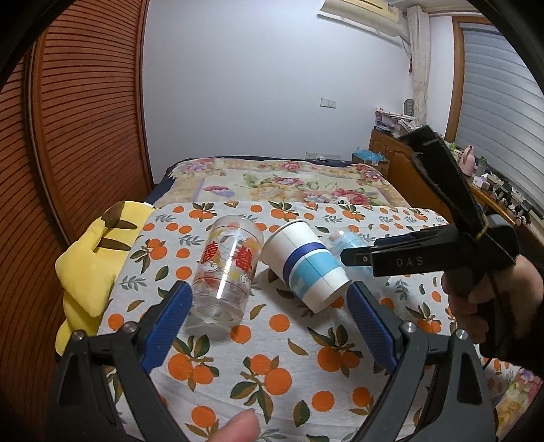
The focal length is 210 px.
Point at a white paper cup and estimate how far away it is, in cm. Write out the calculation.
Location: (293, 252)
Opposite edges: (285, 282), (326, 248)
Apparent size = sqrt((326 - 285)**2 + (282 - 248)**2) = 53 px
True size ~ 5.3 cm
Distance from the camera = focal length * true size / apparent size = 210 * 5.3 / 53 = 21.0 cm
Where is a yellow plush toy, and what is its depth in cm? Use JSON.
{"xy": [108, 232], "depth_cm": 39.0}
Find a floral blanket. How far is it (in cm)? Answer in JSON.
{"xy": [221, 180], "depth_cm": 104.2}
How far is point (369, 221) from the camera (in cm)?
36.4
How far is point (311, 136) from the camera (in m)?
2.054
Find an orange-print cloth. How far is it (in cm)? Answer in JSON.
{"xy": [308, 375], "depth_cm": 15.0}
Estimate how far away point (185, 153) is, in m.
1.983
